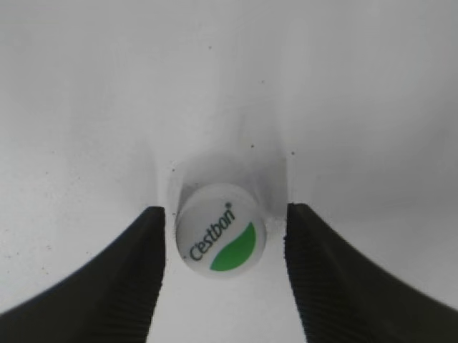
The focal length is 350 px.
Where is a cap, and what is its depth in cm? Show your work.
Position in the image: (220, 238)
Opposite edges: (221, 183), (221, 276)
Span in the image = 276 − 183 = 93 px
Actual span ≈ 3.0 cm
Depth = focal length × actual span ÷ span in the image = 350 × 3.0 ÷ 93 = 11.3 cm
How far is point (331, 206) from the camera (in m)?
0.122
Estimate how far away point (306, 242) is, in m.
0.097
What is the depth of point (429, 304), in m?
0.066
